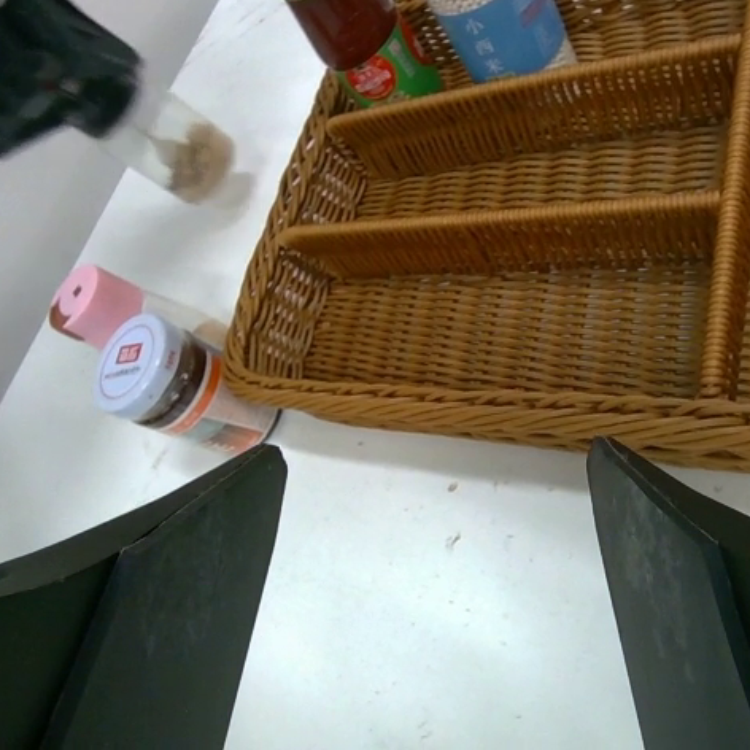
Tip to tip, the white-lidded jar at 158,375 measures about 10.6 cm.
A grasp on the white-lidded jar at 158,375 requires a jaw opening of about 5.6 cm.
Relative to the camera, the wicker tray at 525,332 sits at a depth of 33.2 cm.
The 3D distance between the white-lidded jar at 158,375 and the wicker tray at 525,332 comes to 19.8 cm.
